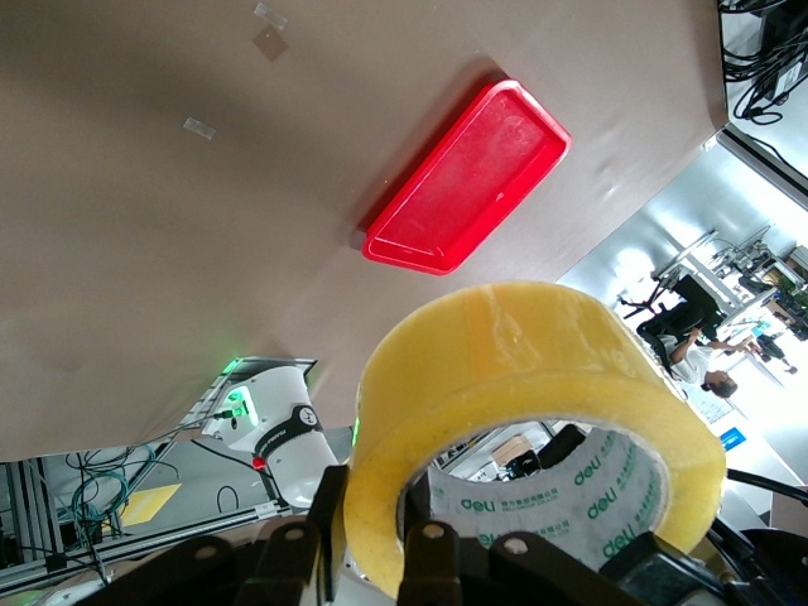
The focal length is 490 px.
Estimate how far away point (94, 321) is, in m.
0.63
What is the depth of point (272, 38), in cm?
47.1
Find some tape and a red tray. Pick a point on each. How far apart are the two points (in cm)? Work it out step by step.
Tape: pixel (489, 356), depth ≈ 12.5 cm
Red tray: pixel (503, 145), depth ≈ 77.9 cm
Difference in the image plane ≈ 30.2 cm
Depth difference = 77.9 - 12.5 = 65.4 cm
Total distance = sqrt(difference in the image plane^2 + depth difference^2) = sqrt(30.2^2 + 65.4^2) = 72.0 cm
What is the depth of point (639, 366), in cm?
12.7
